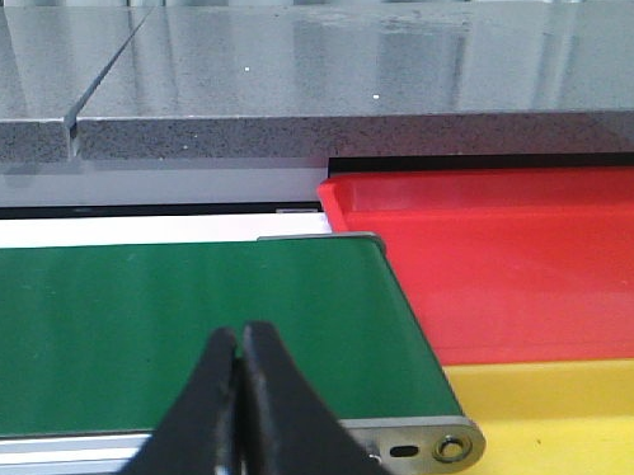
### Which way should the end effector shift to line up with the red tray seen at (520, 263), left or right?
Right

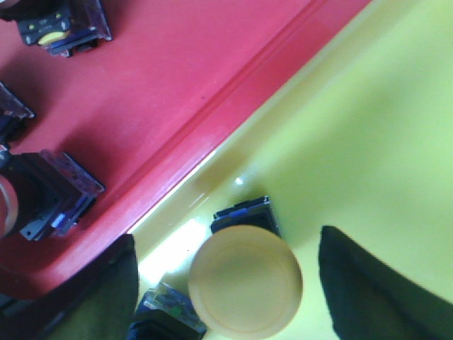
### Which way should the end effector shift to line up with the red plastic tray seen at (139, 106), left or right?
Left

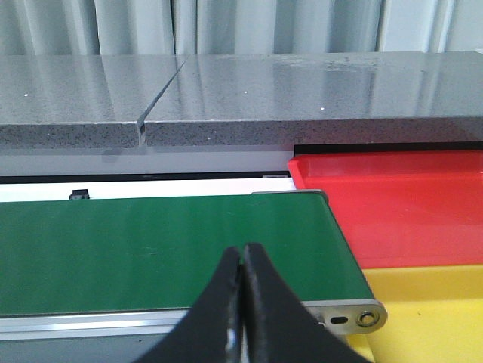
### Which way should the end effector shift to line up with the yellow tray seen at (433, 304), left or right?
Right

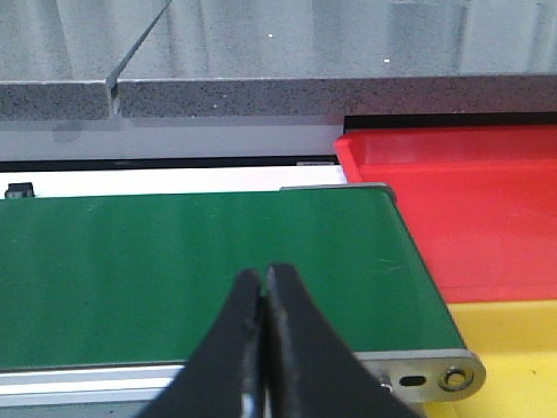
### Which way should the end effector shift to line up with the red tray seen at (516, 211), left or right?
Right

